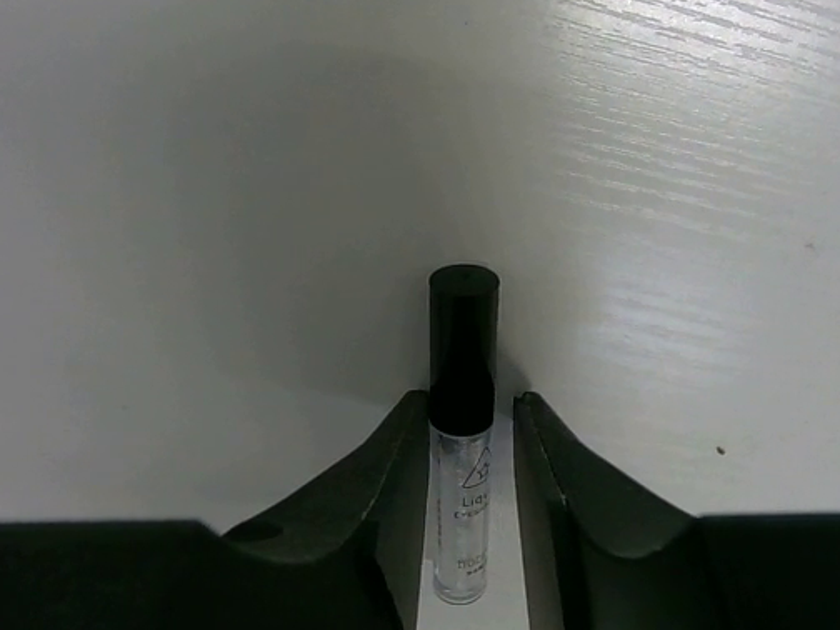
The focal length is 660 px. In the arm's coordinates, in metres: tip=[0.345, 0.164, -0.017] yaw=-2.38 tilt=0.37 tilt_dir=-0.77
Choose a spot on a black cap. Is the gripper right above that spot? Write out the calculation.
Black cap: at (464, 349)
Where the gripper would land: (470, 401)
Error right in the image ≈ -0.001 m
Error up in the image ≈ 0.021 m
Image right, in the arm's axes = (cos(yaw), sin(yaw)) = (cos(-2.38), sin(-2.38)) = (-0.724, -0.690)
Image up, in the arm's axes = (-sin(yaw), cos(yaw)) = (0.690, -0.724)
Move = error right * image right + error up * image up = -0.001 * (-0.724, -0.690) + 0.021 * (0.690, -0.724) = (0.015, -0.015) m
Goal = tip + move = (0.345, 0.164) + (0.015, -0.015) = (0.360, 0.149) m
Distance to move = sqrt(0.015^2 + (-0.015)^2) = 0.021 m
Lined up (within 0.02 m)? 0.021 >= 0.02, so no
